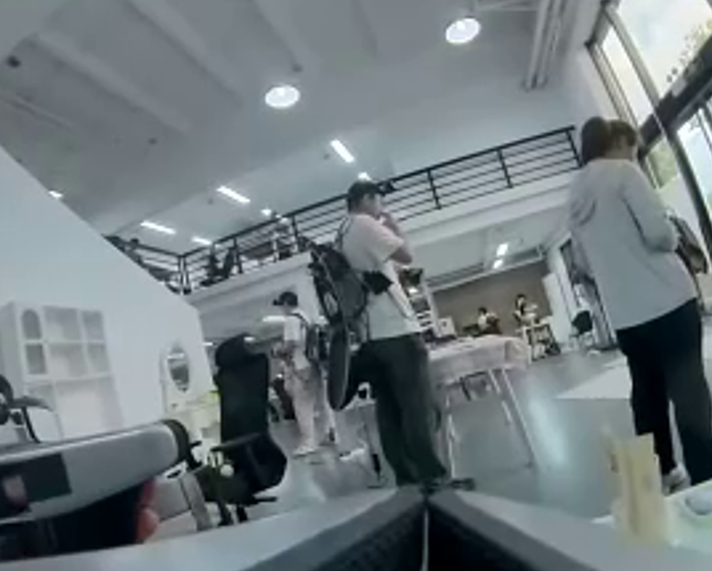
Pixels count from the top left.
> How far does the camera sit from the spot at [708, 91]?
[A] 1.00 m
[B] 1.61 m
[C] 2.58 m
C
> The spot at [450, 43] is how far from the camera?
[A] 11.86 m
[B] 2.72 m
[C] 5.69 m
C
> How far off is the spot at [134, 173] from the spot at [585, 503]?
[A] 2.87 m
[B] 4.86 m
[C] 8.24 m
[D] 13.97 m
C
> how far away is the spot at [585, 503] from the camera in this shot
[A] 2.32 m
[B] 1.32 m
B
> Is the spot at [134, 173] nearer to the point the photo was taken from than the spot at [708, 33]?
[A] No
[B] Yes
A
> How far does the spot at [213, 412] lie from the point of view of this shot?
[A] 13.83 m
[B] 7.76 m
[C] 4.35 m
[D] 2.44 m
C
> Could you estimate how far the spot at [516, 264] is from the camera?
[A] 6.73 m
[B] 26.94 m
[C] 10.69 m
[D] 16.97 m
A
